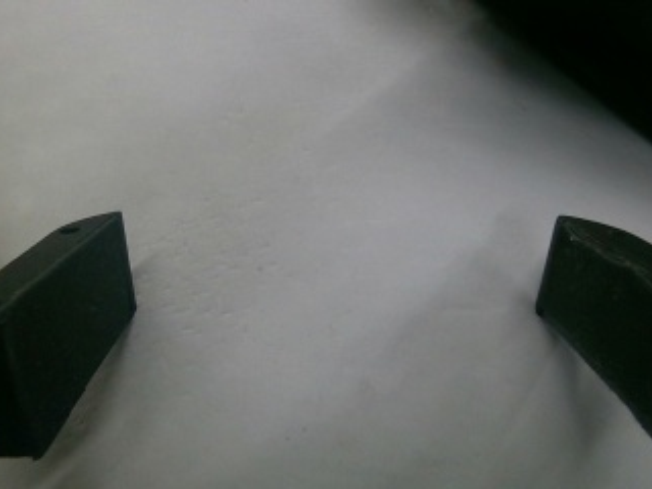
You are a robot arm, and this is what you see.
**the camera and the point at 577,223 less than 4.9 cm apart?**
No

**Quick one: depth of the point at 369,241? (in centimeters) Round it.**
Approx. 11 cm

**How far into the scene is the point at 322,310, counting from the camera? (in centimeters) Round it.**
Approx. 10 cm

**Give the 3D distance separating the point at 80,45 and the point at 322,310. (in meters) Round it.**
Approx. 0.11 m

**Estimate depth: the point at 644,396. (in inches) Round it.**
Approx. 3 in

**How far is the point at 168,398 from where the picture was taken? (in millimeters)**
Approx. 89 mm

